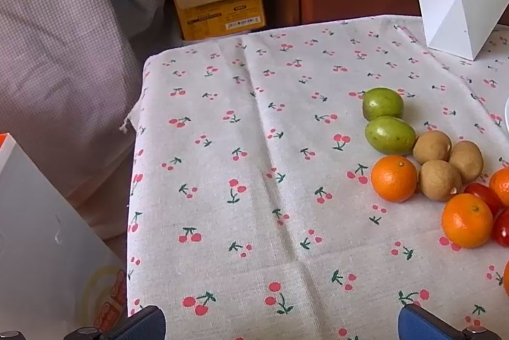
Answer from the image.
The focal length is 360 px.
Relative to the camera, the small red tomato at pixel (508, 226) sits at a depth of 19.2 cm.
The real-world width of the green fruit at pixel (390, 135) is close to 3.5 cm.
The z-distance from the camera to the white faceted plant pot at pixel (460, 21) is 30.2 cm.
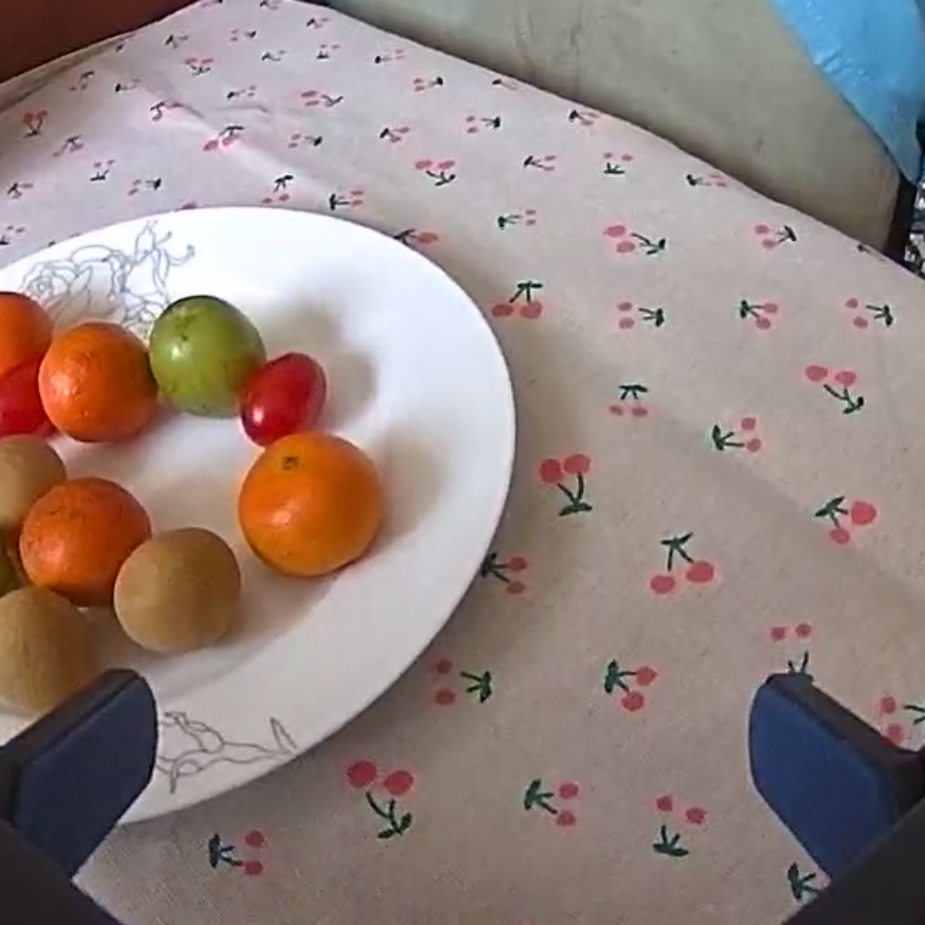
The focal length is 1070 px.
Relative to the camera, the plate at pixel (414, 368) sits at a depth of 27.8 cm.
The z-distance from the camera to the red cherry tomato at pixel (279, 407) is 26.3 cm.
